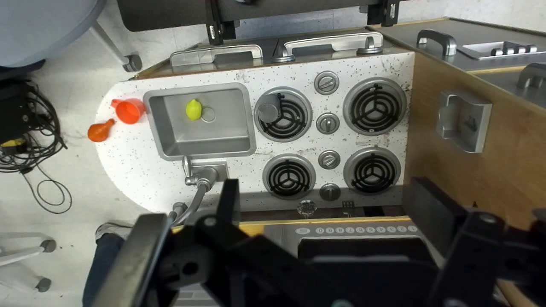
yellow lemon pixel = (193, 110)
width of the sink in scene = 245 millimeters.
